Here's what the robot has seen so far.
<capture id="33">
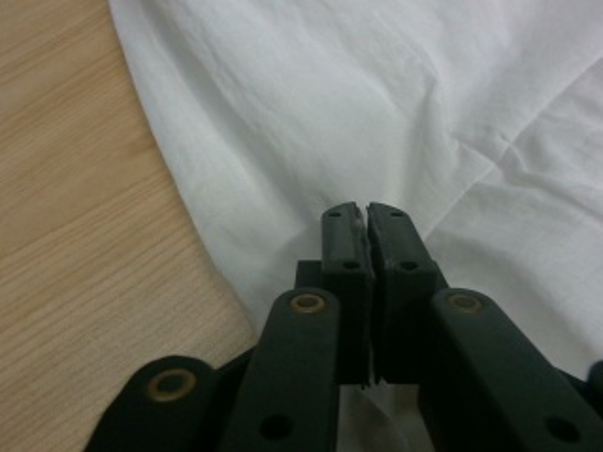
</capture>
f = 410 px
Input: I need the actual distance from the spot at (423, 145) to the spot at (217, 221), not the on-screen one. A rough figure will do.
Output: 3 inches.
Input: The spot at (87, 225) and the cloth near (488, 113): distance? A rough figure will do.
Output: 5 inches.
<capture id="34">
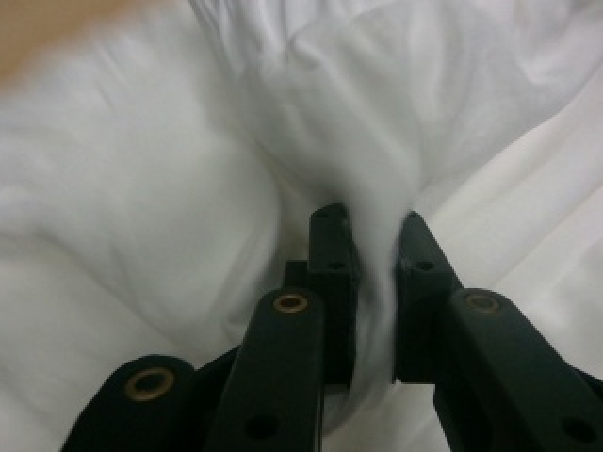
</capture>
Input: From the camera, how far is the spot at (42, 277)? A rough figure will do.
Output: 5 inches.
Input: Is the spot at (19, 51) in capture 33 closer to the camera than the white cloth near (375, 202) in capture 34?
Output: No.
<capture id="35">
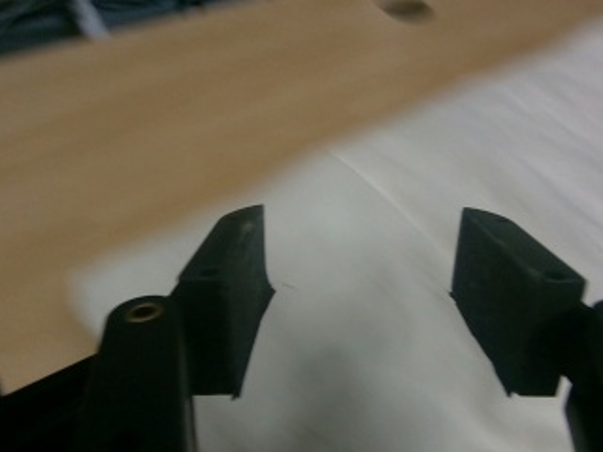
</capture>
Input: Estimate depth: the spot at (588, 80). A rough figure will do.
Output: 12 inches.
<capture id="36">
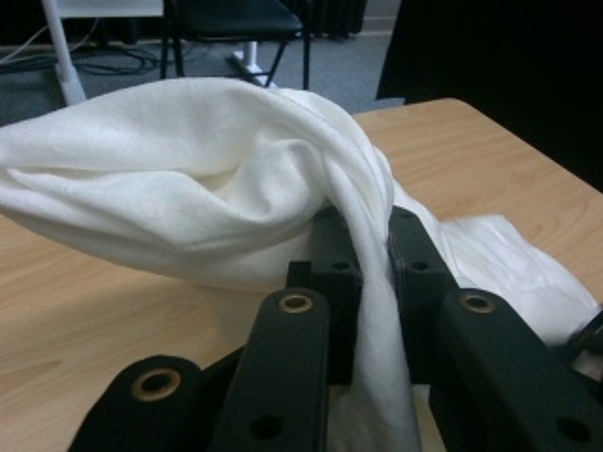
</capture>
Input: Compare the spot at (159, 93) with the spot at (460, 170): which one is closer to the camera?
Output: The spot at (159, 93).
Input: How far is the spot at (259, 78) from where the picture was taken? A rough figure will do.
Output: 73 inches.
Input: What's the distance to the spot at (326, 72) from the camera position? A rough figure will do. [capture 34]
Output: 5 inches.
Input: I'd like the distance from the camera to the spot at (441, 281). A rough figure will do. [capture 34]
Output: 3 inches.
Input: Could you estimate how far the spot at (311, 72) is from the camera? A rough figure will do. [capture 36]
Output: 84 inches.
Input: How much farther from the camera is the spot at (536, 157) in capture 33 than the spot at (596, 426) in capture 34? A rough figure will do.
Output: 3 inches.
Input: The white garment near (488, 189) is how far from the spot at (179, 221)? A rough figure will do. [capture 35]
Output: 7 inches.
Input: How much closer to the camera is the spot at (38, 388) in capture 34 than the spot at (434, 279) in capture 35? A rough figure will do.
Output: 3 inches.
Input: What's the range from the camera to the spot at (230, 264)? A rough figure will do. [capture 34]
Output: 5 inches.
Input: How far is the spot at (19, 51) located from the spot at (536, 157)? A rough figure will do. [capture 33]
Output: 8 inches.
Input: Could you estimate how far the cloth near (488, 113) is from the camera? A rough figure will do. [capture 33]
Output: 5 inches.
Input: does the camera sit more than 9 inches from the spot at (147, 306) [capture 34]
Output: No.
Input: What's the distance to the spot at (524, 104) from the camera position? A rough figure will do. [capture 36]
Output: 40 inches.
